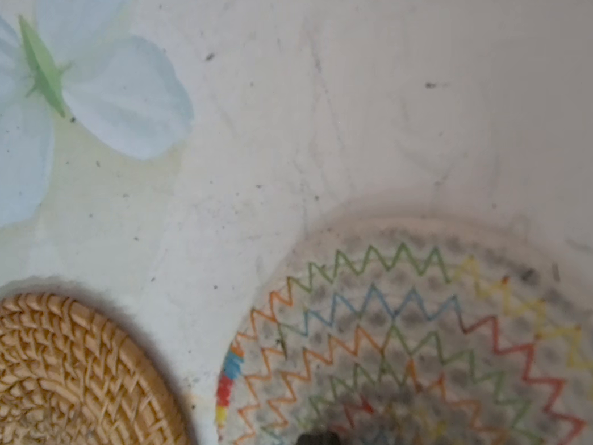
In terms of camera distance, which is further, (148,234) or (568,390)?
(148,234)

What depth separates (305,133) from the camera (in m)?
0.10

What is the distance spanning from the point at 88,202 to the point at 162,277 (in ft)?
0.11

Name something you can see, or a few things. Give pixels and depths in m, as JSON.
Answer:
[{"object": "rattan coaster", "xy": [65, 424], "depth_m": 0.125}, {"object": "lacy coaster", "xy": [449, 348], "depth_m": 0.083}]

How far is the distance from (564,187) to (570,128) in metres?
0.01

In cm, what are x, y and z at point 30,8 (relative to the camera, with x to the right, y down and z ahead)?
(-8.0, -6.0, 12.2)

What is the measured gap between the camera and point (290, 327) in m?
0.10

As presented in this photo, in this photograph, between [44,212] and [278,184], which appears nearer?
[278,184]

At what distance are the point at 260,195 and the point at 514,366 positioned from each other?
0.07 meters

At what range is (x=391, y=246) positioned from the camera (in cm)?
8.8

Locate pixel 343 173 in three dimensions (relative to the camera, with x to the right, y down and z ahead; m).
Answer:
(0.012, -0.011, 0.093)

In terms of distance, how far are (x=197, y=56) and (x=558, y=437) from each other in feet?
0.40

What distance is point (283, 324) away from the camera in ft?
0.32

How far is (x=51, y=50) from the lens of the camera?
0.12 metres

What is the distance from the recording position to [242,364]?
104 millimetres

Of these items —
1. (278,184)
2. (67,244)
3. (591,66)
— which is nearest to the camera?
(591,66)

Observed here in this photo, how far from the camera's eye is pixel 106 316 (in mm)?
122

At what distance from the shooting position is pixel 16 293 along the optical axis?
13.6cm
